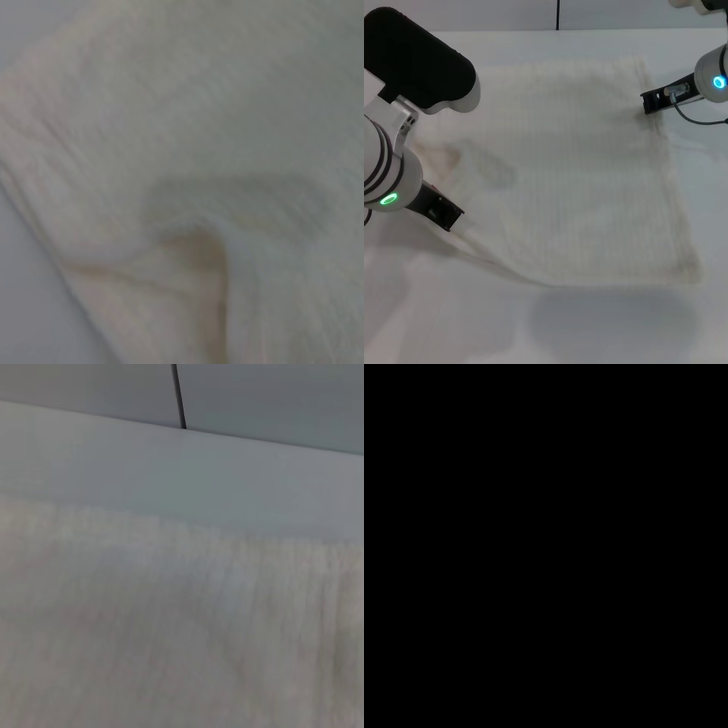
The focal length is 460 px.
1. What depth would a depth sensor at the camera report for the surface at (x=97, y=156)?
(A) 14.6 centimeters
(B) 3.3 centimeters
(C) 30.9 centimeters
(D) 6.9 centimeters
C
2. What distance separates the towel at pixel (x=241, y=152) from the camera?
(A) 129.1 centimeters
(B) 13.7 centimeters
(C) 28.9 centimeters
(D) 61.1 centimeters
C
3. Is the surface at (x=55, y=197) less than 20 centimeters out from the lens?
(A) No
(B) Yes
A
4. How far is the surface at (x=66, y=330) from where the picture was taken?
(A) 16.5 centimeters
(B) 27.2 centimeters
B
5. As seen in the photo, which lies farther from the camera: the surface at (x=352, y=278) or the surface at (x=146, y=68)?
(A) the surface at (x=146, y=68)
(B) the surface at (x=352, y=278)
A
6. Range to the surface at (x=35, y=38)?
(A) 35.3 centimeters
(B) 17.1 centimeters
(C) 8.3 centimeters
A
